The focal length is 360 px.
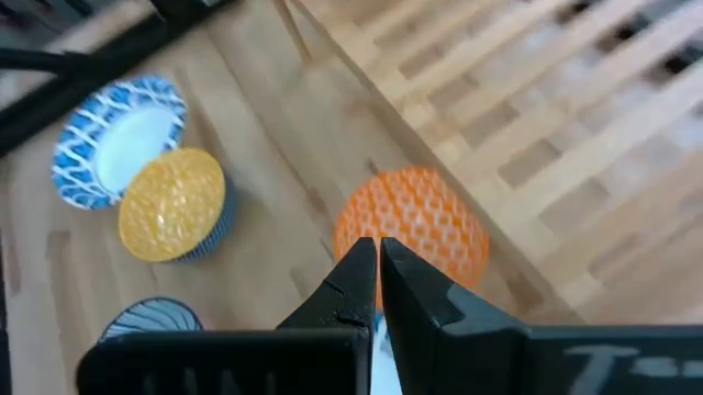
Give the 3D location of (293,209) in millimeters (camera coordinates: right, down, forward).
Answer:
(-56, 12, 378)

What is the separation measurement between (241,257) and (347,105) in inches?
8.06

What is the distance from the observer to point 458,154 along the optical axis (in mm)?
180

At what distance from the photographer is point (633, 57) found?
0.183 metres

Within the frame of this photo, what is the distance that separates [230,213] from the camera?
0.354m

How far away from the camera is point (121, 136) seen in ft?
1.554

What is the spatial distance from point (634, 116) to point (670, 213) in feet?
0.164

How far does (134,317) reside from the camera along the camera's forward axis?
1.044ft

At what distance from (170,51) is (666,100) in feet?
1.907

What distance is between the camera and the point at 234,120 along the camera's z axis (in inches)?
17.58

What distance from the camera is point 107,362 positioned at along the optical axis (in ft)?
0.112

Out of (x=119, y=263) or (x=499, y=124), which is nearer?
(x=499, y=124)

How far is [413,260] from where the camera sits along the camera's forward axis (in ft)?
0.288

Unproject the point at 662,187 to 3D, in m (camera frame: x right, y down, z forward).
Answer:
(0.141, -0.005, 0.158)

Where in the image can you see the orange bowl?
(412, 224)

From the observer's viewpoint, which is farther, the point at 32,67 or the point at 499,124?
the point at 32,67

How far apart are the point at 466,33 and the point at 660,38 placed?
0.315 feet

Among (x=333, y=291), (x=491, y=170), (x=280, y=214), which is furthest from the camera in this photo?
(x=280, y=214)
